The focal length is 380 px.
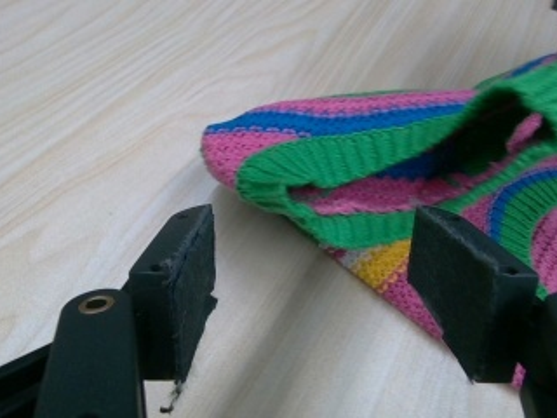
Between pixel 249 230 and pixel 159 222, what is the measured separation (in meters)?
0.04

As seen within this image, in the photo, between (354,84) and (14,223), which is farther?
(354,84)

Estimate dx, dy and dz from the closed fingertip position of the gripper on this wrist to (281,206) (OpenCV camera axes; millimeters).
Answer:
(-9, -9, 28)

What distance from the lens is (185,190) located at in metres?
0.18

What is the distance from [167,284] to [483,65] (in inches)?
11.20

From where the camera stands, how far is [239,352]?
0.475ft

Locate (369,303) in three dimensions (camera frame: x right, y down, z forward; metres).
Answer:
(0.039, 0.041, 0.162)

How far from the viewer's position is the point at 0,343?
0.449ft

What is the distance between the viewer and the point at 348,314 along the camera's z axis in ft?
0.52

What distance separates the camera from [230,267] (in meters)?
0.16

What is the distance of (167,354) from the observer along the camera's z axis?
0.235ft

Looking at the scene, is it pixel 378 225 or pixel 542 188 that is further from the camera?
pixel 542 188

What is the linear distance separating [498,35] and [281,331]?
0.950 feet

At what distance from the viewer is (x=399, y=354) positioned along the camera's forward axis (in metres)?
0.15

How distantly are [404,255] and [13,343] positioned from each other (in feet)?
0.51

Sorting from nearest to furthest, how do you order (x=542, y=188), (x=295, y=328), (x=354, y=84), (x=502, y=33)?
(x=295, y=328) → (x=542, y=188) → (x=354, y=84) → (x=502, y=33)

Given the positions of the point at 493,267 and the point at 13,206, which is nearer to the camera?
the point at 493,267

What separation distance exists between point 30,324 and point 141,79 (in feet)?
0.47

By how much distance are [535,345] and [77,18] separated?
29.0cm

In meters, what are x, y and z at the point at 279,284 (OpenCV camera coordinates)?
(0.000, 0.032, 0.162)

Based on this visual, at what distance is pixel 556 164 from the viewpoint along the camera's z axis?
0.21 m

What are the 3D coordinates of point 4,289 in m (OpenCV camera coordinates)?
(-0.107, 0.032, 0.147)

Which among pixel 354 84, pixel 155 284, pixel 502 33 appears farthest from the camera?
pixel 502 33

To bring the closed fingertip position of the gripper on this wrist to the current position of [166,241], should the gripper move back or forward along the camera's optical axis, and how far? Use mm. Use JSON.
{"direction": "back", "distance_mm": 33}

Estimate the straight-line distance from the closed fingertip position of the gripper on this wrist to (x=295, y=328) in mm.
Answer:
56

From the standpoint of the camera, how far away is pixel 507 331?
71 mm

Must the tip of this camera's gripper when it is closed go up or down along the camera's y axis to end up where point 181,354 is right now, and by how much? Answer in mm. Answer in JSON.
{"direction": "down", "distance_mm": 21}
